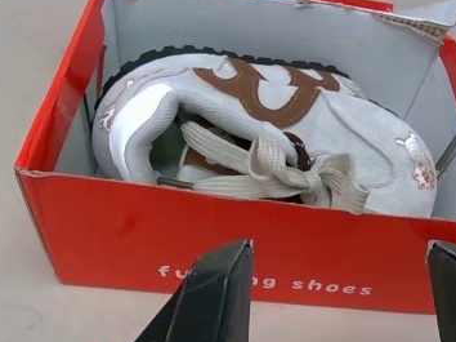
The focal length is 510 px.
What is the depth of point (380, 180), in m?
0.25
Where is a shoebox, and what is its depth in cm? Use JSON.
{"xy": [98, 222], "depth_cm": 20.5}
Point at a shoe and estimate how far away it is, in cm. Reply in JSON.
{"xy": [269, 129], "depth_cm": 21.8}
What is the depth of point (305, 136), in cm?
23.4
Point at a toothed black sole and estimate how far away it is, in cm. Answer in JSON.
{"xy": [166, 52], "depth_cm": 26.2}
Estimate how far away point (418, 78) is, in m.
0.31
